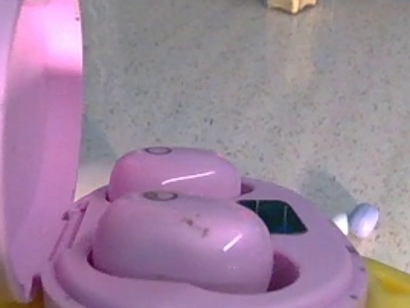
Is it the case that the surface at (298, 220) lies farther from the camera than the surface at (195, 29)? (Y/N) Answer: N
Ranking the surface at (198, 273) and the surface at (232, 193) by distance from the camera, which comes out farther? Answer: The surface at (232, 193)
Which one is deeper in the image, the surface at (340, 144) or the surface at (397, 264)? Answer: The surface at (340, 144)
